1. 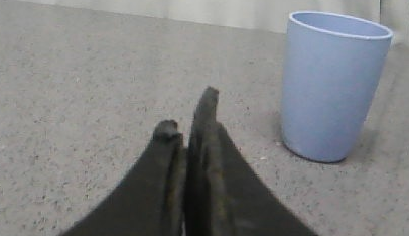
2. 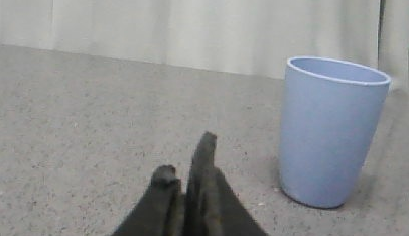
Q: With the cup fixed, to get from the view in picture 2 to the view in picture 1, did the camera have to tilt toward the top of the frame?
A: No.
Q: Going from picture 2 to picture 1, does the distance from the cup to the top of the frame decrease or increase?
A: Decrease.
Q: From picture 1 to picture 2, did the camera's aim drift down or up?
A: Up.
